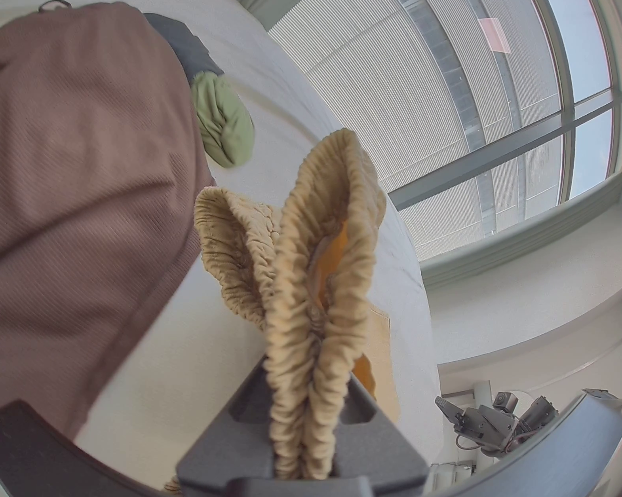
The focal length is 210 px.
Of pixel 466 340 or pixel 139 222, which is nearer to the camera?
pixel 139 222

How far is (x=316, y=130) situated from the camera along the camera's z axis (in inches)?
21.59

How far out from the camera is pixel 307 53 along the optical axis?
31.74 inches

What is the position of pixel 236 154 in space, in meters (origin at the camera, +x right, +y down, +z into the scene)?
(-0.089, -0.112, 0.221)

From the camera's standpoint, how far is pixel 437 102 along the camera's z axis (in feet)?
3.08

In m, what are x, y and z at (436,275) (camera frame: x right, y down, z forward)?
(1.179, 0.261, 1.770)

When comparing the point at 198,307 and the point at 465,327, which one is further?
the point at 465,327

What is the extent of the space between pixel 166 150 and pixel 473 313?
7.514 ft

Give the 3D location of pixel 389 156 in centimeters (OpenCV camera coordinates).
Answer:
(53.5, -61.3, 126.4)

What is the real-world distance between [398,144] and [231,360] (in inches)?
56.73

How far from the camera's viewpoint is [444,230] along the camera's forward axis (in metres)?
1.58

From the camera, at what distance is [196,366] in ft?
0.44

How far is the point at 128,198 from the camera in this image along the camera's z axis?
100mm

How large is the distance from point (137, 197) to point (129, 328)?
88mm

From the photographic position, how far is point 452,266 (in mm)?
1660

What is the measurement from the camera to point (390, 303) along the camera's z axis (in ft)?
1.78

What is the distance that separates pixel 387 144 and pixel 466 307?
1640mm

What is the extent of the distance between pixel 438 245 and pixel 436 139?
3.171 feet

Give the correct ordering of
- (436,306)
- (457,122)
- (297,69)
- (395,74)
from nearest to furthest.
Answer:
(297,69) < (395,74) < (457,122) < (436,306)

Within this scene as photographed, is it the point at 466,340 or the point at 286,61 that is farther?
the point at 466,340

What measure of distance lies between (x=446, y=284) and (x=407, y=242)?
101.8 cm

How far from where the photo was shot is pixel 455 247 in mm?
1701

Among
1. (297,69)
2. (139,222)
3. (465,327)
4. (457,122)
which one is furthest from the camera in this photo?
(465,327)
